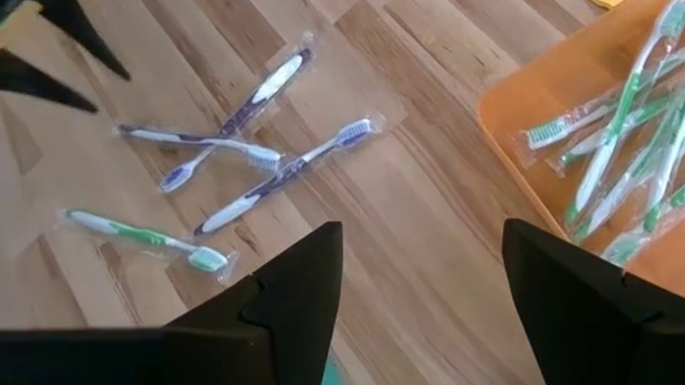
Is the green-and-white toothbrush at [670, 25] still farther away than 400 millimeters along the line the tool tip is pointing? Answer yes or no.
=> no
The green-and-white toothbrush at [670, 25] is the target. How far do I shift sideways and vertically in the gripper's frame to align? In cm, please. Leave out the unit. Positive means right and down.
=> [+19.2, -4.2]
